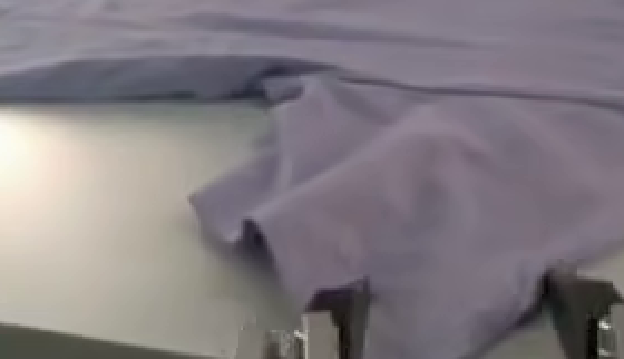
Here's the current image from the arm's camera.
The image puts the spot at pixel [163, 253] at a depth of 28.5cm.
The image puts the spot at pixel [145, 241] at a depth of 29.2cm.
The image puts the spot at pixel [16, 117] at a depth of 39.7cm.
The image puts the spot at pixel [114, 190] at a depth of 32.6cm.
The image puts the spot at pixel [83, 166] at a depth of 34.7cm.
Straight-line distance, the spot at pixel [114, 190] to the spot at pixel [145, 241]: 4.4cm.
